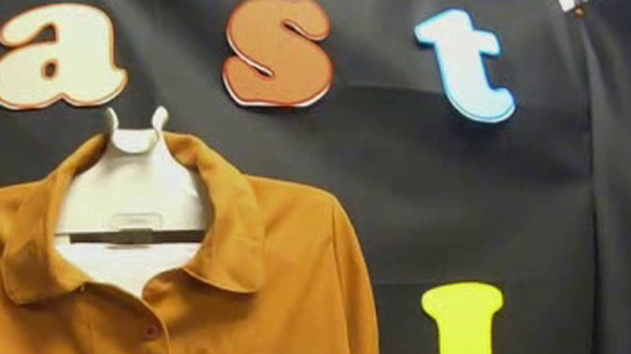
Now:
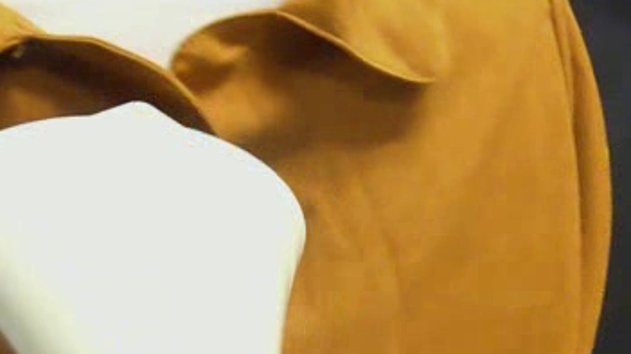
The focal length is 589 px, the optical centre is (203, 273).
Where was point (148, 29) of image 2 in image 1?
[132, 278]
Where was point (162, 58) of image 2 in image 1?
[138, 291]
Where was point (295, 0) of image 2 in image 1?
[192, 261]
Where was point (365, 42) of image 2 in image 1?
[220, 279]
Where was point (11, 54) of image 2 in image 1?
[79, 289]
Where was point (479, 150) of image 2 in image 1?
[285, 318]
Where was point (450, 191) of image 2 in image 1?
[270, 338]
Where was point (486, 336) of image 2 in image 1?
out of view
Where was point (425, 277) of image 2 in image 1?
out of view
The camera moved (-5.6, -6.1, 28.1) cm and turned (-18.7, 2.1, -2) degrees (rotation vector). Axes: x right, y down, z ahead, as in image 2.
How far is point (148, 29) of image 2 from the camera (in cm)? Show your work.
Same point in image 1: (132, 278)
Lens distortion: too large to triangulate
Depth by eye ≈ 18.8 cm
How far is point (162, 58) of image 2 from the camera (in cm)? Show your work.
Same point in image 1: (138, 291)
Lens distortion: too large to triangulate
Depth by eye ≈ 18.7 cm
